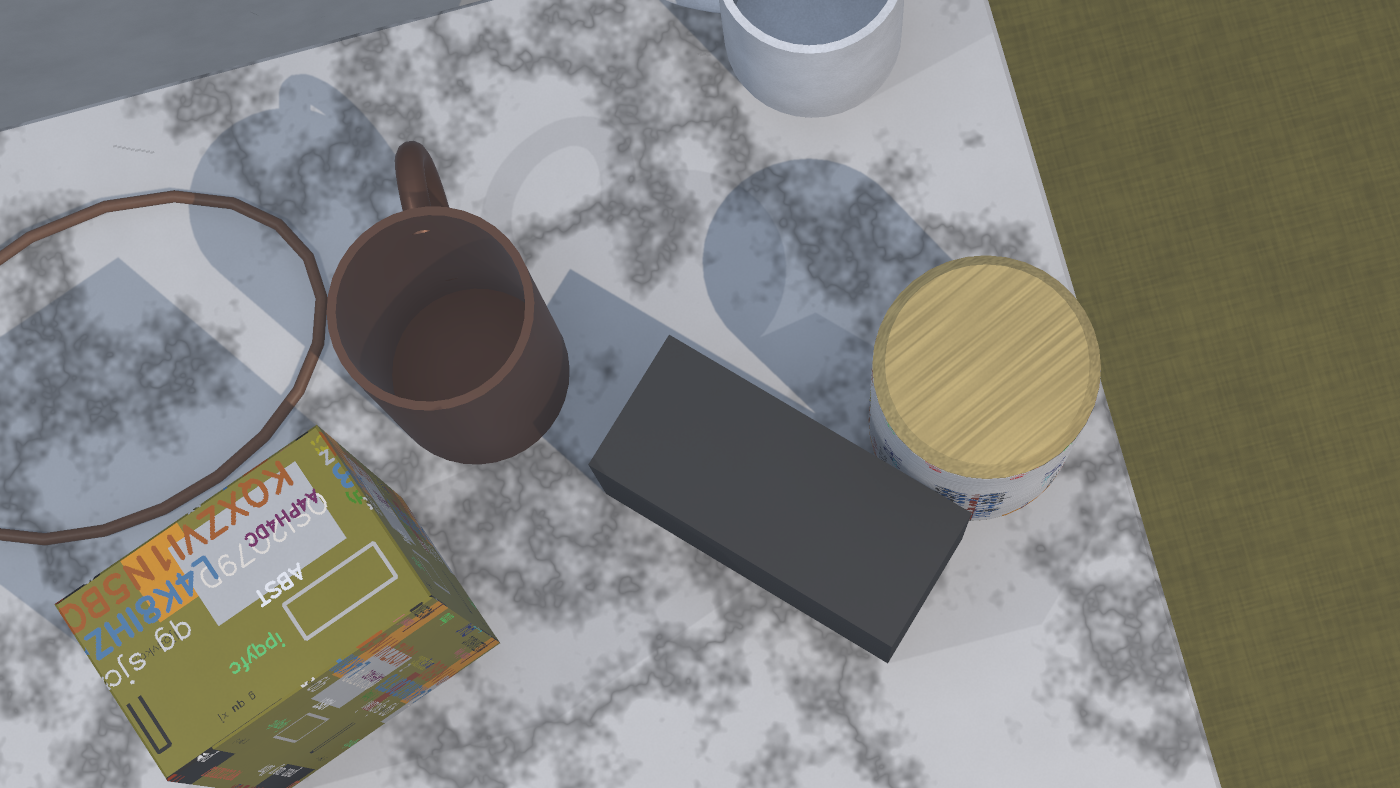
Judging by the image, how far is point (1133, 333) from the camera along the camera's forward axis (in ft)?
6.252

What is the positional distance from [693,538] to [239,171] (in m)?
0.228

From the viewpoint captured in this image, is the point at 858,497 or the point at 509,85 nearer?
the point at 858,497

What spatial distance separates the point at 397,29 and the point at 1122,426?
101.8cm

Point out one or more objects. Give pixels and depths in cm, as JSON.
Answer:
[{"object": "box", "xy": [276, 622], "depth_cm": 78.2}, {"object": "block", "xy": [779, 498], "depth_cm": 87.3}]

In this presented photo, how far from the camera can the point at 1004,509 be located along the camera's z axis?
914 millimetres

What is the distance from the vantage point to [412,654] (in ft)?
2.774

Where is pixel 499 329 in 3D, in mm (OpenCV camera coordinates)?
(-74, -24, 955)

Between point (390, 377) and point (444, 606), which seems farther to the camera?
point (390, 377)

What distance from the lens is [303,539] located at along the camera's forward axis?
0.786 meters

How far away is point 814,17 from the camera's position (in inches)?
38.22

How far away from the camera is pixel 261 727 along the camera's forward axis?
0.794m

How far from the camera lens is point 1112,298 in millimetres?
1911

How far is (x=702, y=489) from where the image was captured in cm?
87.5

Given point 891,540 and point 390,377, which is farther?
point 390,377

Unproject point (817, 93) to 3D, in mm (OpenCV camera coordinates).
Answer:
(43, -109, 938)

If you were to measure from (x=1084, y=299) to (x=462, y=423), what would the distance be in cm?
110.9

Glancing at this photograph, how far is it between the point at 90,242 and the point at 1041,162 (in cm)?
108.1
